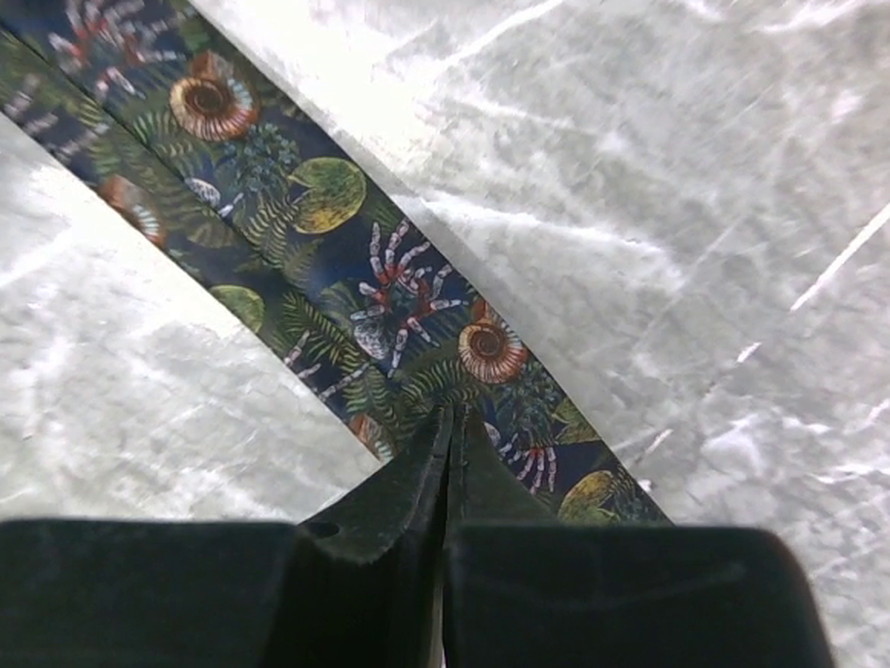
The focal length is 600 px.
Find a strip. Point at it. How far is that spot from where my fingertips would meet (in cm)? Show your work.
Where the fingertips would meet: at (453, 421), depth ~ 14.9 cm
Strip: at (112, 72), depth ~ 14.8 cm
Ahead = object depth - fingertip depth = 14.8 - 14.9 = -0.1 cm
Right of the fingertips ~ -8.4 cm
Down from the fingertips ~ -8.6 cm
Total distance = sqrt(ahead**2 + right**2 + down**2) = sqrt((-0.1)**2 + (-8.4)**2 + (-8.6)**2) = 12.0 cm
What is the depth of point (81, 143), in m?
0.152
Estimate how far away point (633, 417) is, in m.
0.198
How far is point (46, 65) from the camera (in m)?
0.147
